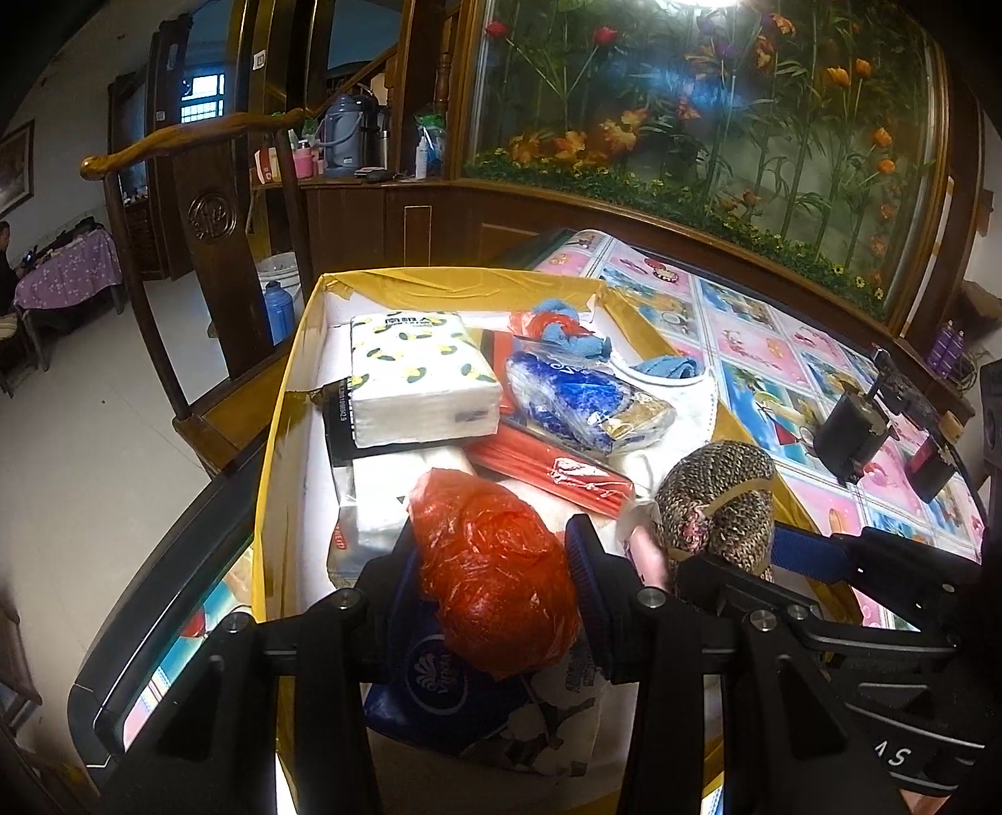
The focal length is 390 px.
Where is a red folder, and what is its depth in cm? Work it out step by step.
Position in the image: (552, 467)
Edges: (541, 490), (560, 448)
Apparent size = sqrt((560 - 541)^2 + (490 - 448)^2) = 46 px
Real size: about 1.8 cm
Distance = focal length * real size / apparent size = 390 * 1.8 / 46 = 15.3 cm
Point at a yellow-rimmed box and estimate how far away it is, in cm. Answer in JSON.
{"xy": [439, 283], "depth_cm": 27.9}
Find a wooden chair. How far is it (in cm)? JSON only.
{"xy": [213, 214], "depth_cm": 46.9}
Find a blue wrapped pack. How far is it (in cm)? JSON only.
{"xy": [570, 395], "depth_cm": 17.4}
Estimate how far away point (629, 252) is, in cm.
56.8
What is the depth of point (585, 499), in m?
0.14
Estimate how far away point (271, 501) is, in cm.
12.1
